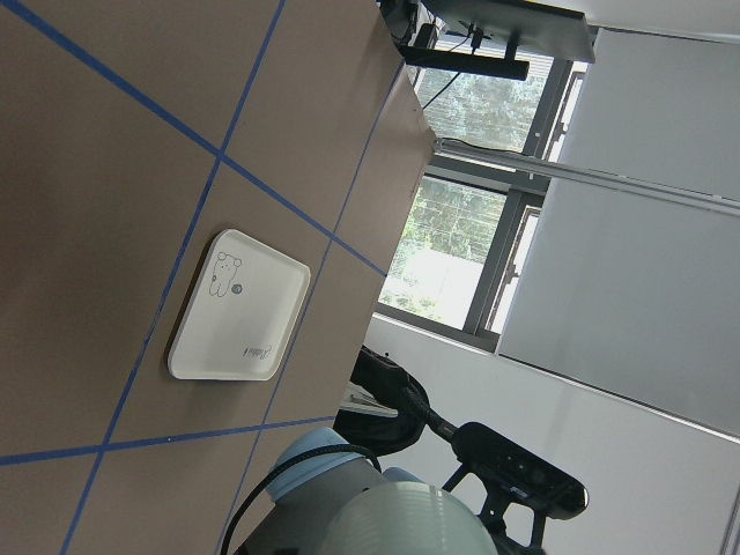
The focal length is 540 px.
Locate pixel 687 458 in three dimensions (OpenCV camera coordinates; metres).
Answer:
(1.276, 0.719, 2.150)

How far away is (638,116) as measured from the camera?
259.6 centimetres

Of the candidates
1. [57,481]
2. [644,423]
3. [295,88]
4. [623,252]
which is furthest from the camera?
[623,252]

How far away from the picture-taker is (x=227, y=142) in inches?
27.83

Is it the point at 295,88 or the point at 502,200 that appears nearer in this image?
the point at 295,88

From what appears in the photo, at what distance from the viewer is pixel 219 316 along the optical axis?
2.628 ft

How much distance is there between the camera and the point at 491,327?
2.72 metres

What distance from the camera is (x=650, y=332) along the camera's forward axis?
2335mm

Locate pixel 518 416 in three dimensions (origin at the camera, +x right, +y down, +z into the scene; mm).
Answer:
(657, 607, 2375)

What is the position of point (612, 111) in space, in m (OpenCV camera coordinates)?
(1.193, -0.829, 2.642)

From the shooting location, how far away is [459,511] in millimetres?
283

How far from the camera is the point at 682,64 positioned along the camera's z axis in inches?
101.60

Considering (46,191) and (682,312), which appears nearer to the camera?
(46,191)

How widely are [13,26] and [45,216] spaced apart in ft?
0.54

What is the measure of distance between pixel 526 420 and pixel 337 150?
1786 mm

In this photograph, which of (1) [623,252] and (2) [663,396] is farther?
(1) [623,252]

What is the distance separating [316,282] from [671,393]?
188.3cm

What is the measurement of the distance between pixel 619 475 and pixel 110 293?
7.300 ft

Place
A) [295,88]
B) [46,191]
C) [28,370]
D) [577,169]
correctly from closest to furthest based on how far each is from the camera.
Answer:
1. [46,191]
2. [28,370]
3. [295,88]
4. [577,169]

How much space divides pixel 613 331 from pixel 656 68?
1321 mm

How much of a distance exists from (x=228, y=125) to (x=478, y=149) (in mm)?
879

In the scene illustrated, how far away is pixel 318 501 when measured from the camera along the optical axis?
0.40 meters

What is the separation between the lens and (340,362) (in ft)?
4.34
